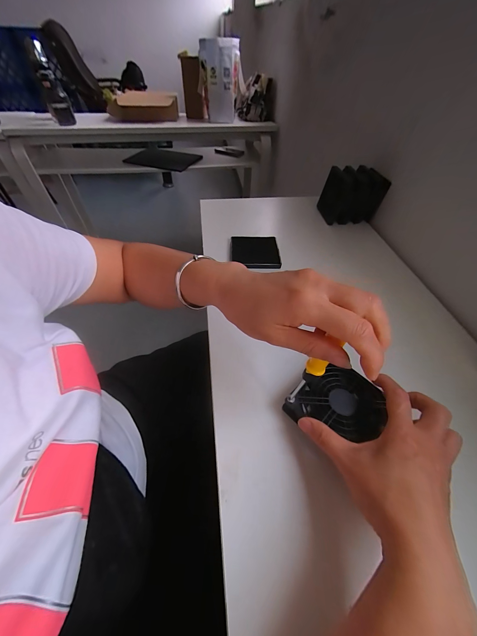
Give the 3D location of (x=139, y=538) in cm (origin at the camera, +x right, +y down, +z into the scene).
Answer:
(-12.2, 27.3, 30.4)

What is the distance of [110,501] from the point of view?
307mm

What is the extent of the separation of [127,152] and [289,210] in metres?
1.250

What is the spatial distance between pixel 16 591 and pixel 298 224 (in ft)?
2.389

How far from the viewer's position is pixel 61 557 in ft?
0.579

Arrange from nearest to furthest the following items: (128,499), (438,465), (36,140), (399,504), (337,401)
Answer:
(399,504) → (438,465) → (337,401) → (128,499) → (36,140)

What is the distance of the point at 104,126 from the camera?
1138 mm

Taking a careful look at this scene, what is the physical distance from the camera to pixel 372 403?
0.277 metres

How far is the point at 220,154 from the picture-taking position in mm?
1483

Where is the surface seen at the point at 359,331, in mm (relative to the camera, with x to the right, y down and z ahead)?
(79, 9, 161)

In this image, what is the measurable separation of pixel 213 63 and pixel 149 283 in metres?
1.261

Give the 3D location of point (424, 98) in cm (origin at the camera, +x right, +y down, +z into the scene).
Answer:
(73.7, -86.9, 97.3)

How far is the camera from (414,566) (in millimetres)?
152

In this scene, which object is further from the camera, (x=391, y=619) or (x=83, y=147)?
(x=83, y=147)

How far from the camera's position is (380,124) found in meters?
1.163

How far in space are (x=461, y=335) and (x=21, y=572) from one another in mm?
583

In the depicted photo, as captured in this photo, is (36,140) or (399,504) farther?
(36,140)

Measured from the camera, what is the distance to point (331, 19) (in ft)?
2.423

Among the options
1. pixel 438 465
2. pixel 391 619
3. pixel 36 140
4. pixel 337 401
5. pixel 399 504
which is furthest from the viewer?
pixel 36 140

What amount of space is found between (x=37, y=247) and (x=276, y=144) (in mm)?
1424

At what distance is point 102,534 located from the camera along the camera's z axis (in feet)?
0.942

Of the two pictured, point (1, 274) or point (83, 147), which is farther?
point (83, 147)

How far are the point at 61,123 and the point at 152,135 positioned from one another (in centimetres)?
37.7
